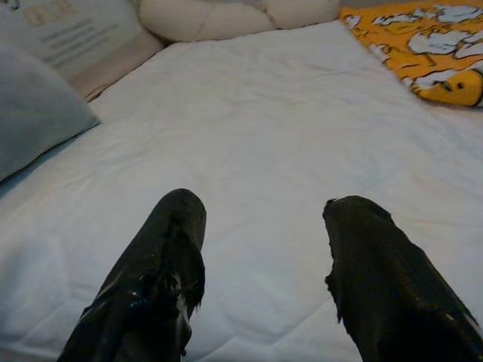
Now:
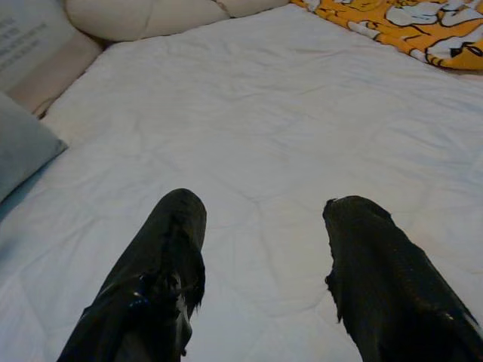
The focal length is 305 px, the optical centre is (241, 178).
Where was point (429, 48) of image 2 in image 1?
[419, 78]
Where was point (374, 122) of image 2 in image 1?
[328, 137]
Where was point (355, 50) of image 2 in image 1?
[358, 72]
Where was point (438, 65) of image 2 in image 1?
[418, 95]
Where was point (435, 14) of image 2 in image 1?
[456, 45]
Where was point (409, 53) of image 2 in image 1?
[400, 81]
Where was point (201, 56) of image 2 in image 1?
[232, 62]
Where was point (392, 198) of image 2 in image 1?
[298, 198]
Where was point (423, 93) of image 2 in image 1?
[387, 119]
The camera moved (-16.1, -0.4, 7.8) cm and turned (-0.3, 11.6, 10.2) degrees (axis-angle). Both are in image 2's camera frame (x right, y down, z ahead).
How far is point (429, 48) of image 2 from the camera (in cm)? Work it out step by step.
Same point in image 1: (419, 78)
Lens distortion: small
With the camera's turn undone = (419, 78) rotated by (0.3, -11.6, -10.2) degrees = (326, 62)
Disparity in x = 326 - 429 = -103 px
Pixels from centre = 326 - 241 = 85 px
Depth = (focal length · move right - pixels from centre · move ahead) / disparity = (305 · (-16.1) - 85 · 7.8) / (-103) = (-4910.5 - 663) / (-103) = -5573.5 / (-103) = 54.1 cm
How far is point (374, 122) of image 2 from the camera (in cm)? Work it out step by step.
Same point in image 1: (328, 137)
Lens distortion: small
With the camera's turn undone = (328, 137) rotated by (0.3, -11.6, -10.2) degrees = (256, 128)
Disparity in x = 256 - 374 = -118 px
Pixels from centre = 256 - 241 = 15 px
Depth = (focal length · move right - pixels from centre · move ahead) / disparity = (305 · (-16.1) - 15 · 7.8) / (-118) = (-4910.5 - 117) / (-118) = -5027.5 / (-118) = 42.6 cm
